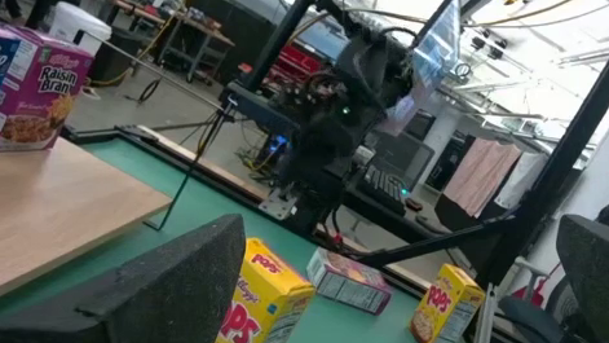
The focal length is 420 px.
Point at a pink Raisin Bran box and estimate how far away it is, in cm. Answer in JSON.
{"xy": [23, 121], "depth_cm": 42.9}
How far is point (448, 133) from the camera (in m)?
4.383
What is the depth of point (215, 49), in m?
4.239
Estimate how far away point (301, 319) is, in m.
0.513
